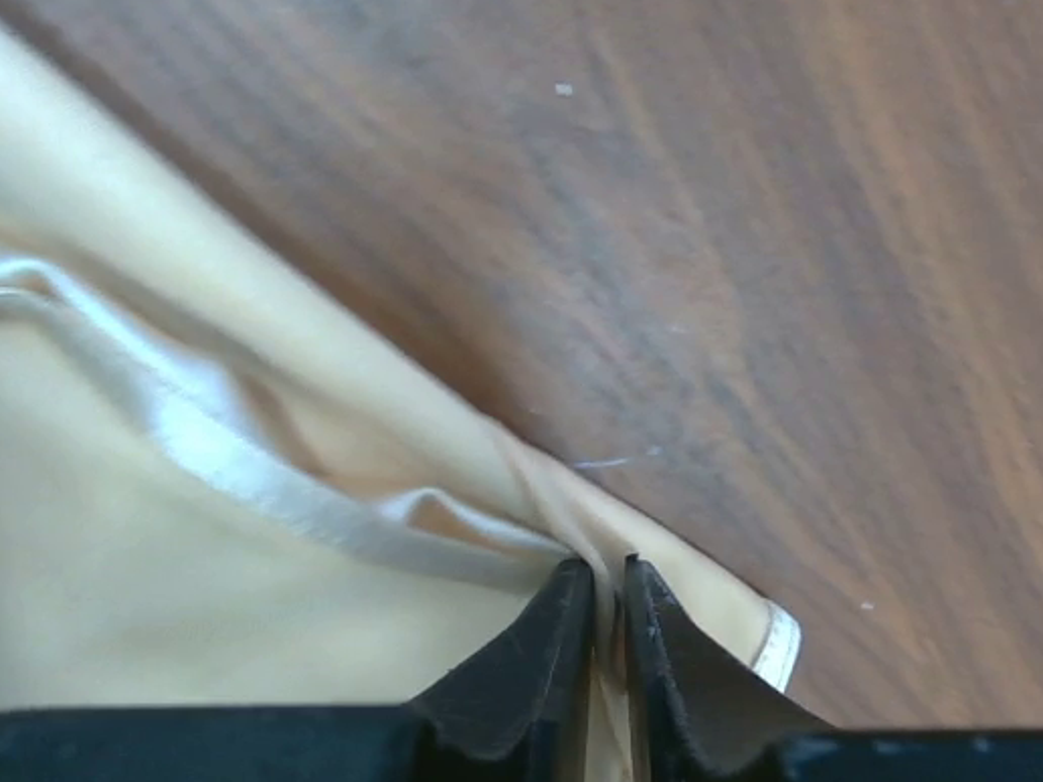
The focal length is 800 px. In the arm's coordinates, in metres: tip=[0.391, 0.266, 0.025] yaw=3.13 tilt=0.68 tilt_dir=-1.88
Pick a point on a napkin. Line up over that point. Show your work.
Napkin: pixel (114, 570)
Spot straight below the gripper: (600, 567)
Gap right in the image: about -0.085 m
Gap up in the image: about 0.006 m
Image right, in the arm's axes = (cos(yaw), sin(yaw)) = (cos(3.13), sin(3.13)) = (-1.000, 0.012)
Image up, in the arm's axes = (-sin(yaw), cos(yaw)) = (-0.012, -1.000)
Move = gap right * image right + gap up * image up = -0.085 * (-1.000, 0.012) + 0.006 * (-0.012, -1.000) = (0.085, -0.007) m
New position = tip + move = (0.391, 0.266) + (0.085, -0.007) = (0.476, 0.259) m
Distance to move = sqrt(0.085^2 + (-0.007)^2) = 0.085 m
Lined up to begin with (within 0.02 m)? 0.085 >= 0.02, so no
